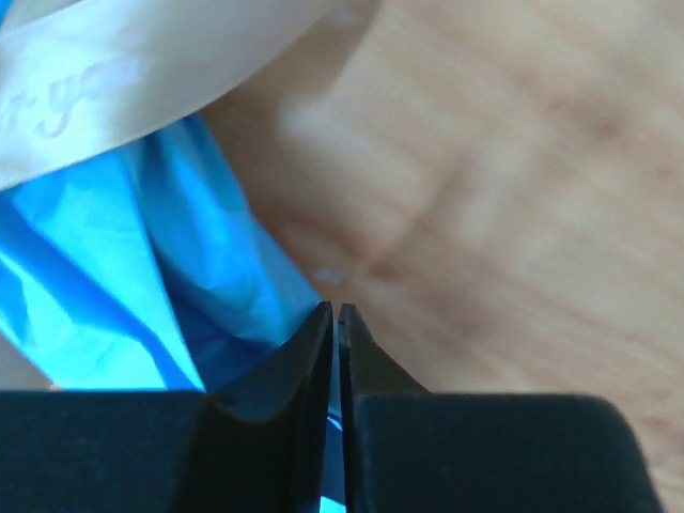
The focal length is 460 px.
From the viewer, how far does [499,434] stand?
32 millimetres

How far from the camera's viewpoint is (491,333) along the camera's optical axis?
162 millimetres

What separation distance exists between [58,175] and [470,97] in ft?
0.38

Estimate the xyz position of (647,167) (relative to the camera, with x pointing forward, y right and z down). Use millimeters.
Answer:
(133, 91, -27)

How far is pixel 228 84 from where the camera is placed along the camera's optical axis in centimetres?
12.6

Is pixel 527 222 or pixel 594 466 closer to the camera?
pixel 594 466

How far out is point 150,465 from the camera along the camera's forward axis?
1.23 inches

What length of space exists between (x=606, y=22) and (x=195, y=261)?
0.13 meters

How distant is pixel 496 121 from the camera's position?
136 mm

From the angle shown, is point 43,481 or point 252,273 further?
point 252,273

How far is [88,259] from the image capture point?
0.13 metres

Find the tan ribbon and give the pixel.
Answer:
(68, 96)

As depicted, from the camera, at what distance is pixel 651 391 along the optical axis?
6.27 inches

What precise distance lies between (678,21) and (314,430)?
14.0 centimetres

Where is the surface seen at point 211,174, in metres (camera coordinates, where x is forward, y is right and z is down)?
(0.131, -0.037, -0.023)

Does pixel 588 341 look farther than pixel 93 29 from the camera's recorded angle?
Yes

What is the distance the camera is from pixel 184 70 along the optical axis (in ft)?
0.39

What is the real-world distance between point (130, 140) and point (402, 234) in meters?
0.09
